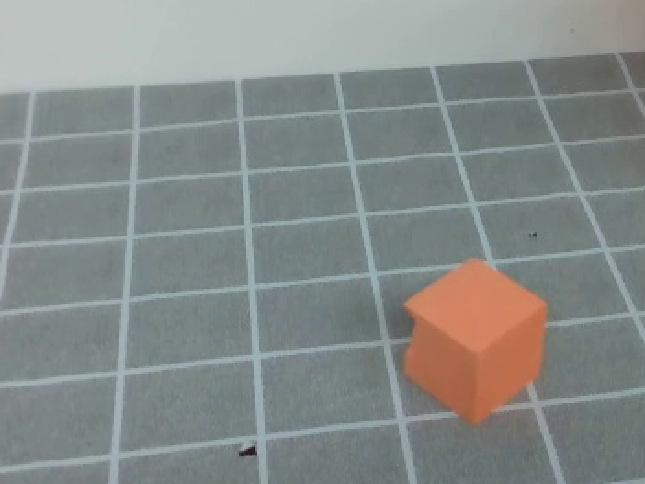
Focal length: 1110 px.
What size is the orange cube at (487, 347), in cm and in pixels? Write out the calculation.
Real size: about 5.5 cm
Opposite edges: (414, 296), (533, 379)
Apparent size = sqrt((533 - 414)^2 + (379 - 296)^2) = 145 px
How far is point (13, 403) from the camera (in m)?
0.400
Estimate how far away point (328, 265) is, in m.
0.461
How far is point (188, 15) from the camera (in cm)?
54.7
